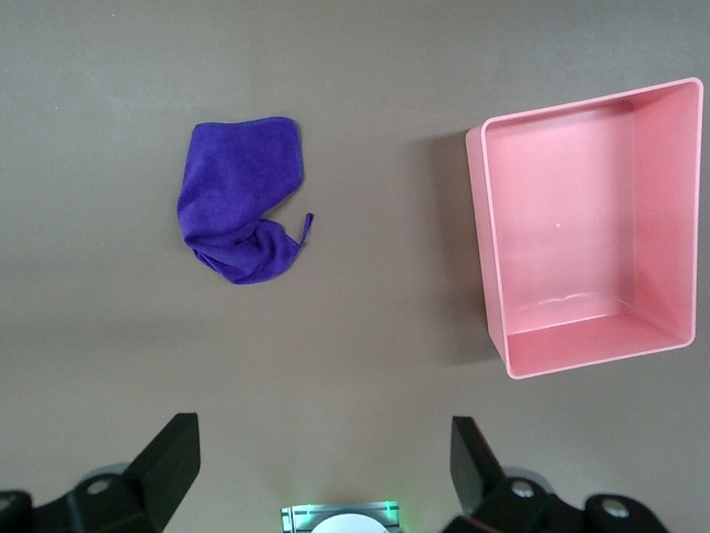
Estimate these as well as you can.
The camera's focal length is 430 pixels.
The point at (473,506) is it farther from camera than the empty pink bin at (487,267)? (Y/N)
N
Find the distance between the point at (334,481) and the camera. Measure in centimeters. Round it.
71
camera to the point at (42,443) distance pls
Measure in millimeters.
669
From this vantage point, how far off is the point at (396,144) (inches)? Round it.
22
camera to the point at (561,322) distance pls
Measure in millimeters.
635
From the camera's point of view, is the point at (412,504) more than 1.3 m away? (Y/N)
N
